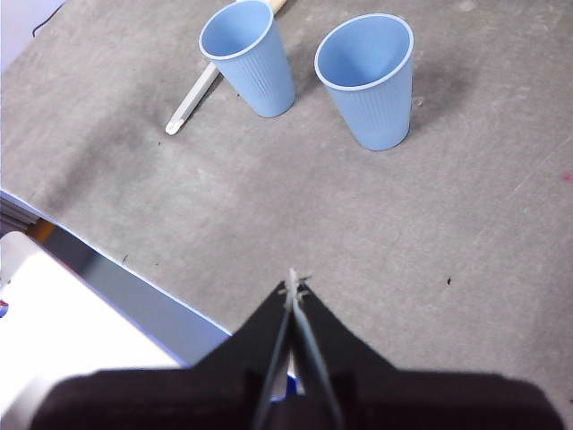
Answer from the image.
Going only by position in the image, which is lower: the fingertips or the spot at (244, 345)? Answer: The spot at (244, 345).
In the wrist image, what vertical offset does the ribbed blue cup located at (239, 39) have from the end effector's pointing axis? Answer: 9.0 centimetres up.
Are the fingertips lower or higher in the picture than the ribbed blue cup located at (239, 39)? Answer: Lower.
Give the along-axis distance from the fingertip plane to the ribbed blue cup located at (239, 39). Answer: Roughly 37.7 centimetres.
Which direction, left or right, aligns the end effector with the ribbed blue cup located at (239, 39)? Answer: Left.
